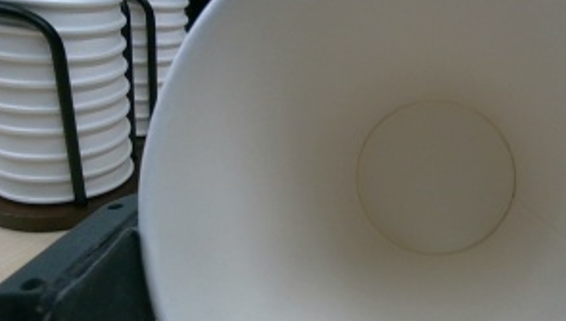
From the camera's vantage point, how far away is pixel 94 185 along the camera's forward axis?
28.1 centimetres

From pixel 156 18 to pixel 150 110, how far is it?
7.1 cm

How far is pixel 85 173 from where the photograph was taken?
27.3cm

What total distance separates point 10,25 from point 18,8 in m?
0.01

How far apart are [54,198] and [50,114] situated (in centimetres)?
5.6

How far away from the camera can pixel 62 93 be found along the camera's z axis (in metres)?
0.24

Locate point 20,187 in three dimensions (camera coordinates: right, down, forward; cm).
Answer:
(-15.7, 1.7, 26.9)

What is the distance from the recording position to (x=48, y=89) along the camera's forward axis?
0.24 metres

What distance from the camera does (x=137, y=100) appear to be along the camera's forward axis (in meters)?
0.35

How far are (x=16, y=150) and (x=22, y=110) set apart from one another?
0.093 ft

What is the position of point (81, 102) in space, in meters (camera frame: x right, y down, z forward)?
(-0.114, -0.033, 0.253)

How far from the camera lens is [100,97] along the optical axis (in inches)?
10.32

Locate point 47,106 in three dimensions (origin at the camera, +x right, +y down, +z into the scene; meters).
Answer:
(-0.129, -0.029, 0.246)

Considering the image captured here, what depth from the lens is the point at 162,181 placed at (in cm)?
6.7

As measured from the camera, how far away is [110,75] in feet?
0.86

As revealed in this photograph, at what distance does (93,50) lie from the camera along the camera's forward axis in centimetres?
24.8

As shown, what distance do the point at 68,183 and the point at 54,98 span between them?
55 millimetres
